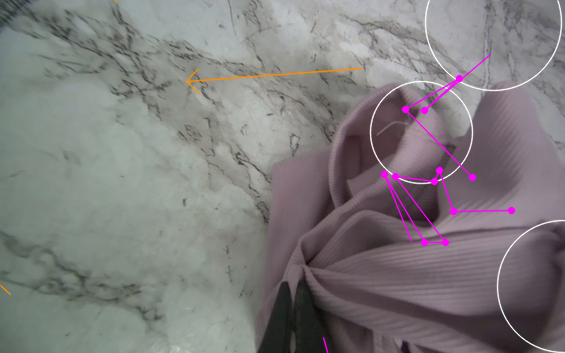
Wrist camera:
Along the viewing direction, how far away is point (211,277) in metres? around 0.123 m
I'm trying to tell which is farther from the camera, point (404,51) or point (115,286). point (404,51)
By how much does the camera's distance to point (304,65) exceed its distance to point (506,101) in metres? around 0.084 m
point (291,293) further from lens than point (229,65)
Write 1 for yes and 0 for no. 0
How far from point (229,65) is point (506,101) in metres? around 0.163 m
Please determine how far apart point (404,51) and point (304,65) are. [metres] around 0.100 m
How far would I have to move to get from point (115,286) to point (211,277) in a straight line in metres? around 0.053 m
